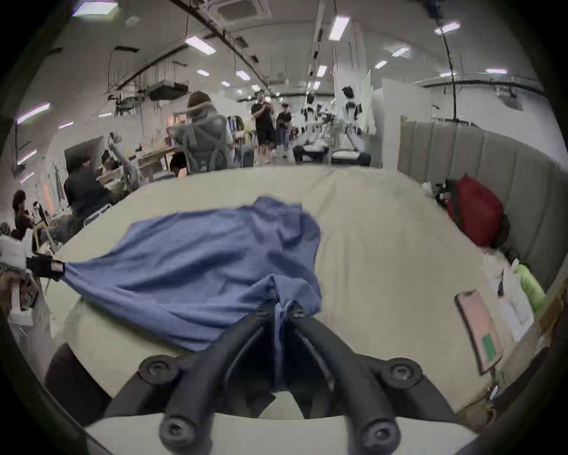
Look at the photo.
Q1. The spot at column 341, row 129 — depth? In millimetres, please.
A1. 2832

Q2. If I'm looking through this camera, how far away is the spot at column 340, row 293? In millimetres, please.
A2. 240

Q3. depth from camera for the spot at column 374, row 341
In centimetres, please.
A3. 16.7

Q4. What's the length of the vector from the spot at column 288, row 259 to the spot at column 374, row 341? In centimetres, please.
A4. 18.5

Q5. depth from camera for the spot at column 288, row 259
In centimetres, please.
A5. 27.8

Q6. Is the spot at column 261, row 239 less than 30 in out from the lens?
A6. Yes.

